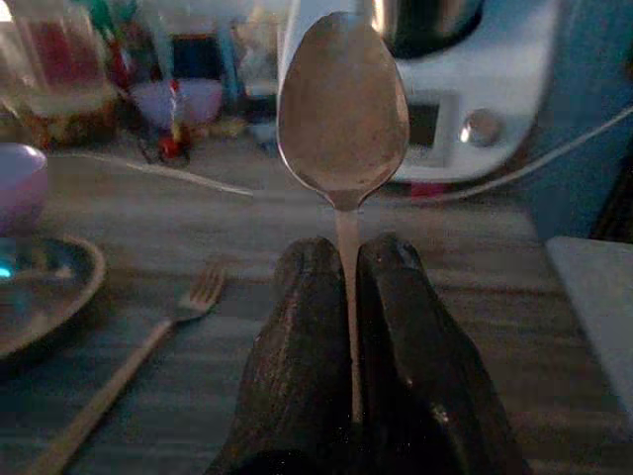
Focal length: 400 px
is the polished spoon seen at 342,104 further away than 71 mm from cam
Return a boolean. true
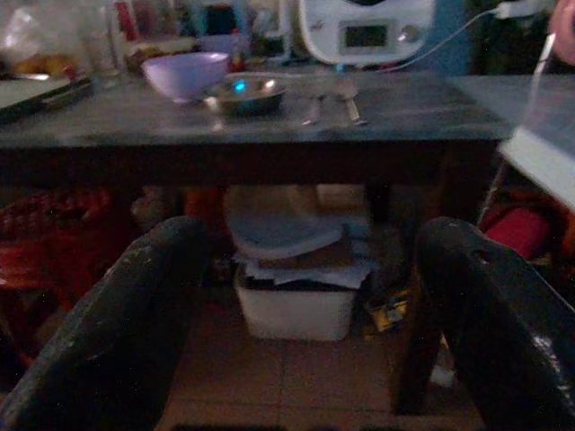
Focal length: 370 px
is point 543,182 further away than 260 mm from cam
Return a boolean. true
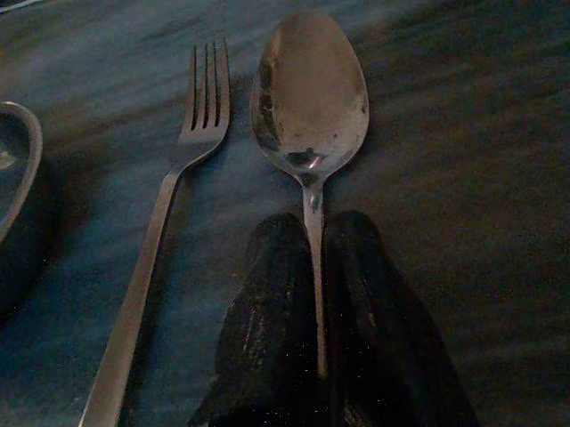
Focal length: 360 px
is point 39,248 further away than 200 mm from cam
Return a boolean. false
